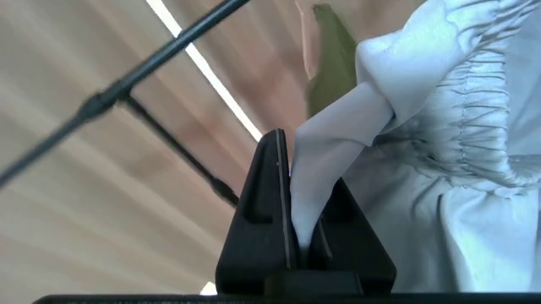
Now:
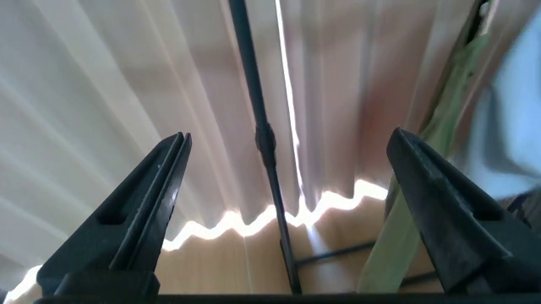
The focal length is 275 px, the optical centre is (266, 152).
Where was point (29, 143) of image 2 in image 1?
[82, 241]
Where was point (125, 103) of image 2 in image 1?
[136, 189]
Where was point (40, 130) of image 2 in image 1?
[86, 229]
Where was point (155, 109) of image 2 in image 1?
[159, 186]
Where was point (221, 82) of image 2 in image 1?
[198, 149]
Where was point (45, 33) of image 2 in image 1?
[66, 164]
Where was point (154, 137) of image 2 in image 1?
[167, 206]
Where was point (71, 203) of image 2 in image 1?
[128, 278]
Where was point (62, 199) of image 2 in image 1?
[120, 276]
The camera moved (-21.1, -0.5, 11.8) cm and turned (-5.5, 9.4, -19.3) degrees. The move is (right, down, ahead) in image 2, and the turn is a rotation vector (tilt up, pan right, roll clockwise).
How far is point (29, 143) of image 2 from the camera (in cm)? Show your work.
In image 1: (82, 241)
Lens distortion: small
With the camera's turn undone = (82, 241) rotated by (5.5, -9.4, 19.3) degrees = (-6, 142)
Shift in x = -6 - 29 = -35 px
Pixels from centre = -6 - 266 = -272 px
Depth = (focal length * move right - pixels from centre * move ahead) / shift = (275 * (-21.1) - (-272) * 11.8) / (-35) = (-5802.5 - (-3209.6)) / (-35) = -2592.9 / (-35) = 74.1 cm
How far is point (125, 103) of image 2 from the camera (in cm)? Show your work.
In image 1: (136, 189)
Lens distortion: small
With the camera's turn undone = (136, 189) rotated by (5.5, -9.4, 19.3) degrees = (75, 108)
Shift in x = 75 - 125 = -50 px
Pixels from centre = 75 - 266 = -191 px
Depth = (focal length * move right - pixels from centre * move ahead) / shift = (275 * (-21.1) - (-191) * 11.8) / (-50) = (-5802.5 - (-2253.8)) / (-50) = -3548.7 / (-50) = 71.0 cm
